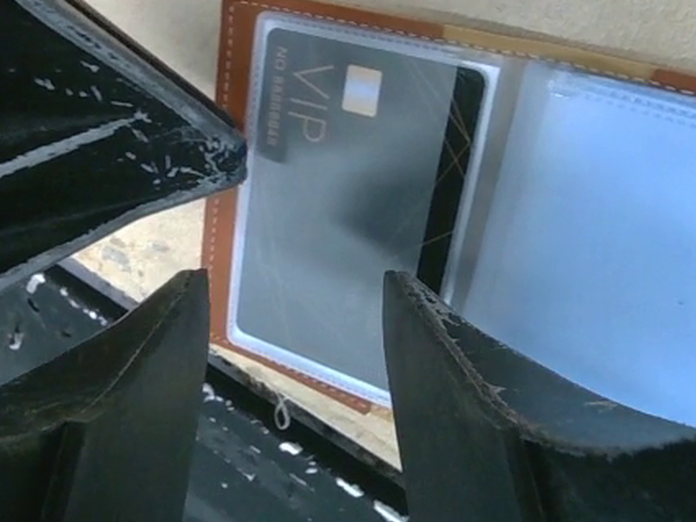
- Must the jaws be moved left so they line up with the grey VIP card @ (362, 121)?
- no
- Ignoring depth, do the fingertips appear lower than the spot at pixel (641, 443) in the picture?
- No.
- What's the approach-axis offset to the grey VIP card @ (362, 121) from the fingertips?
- 4.0 cm in the pointing direction.
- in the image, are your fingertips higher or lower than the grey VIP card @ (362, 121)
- In the image, the fingertips appear lower than the grey VIP card @ (362, 121).
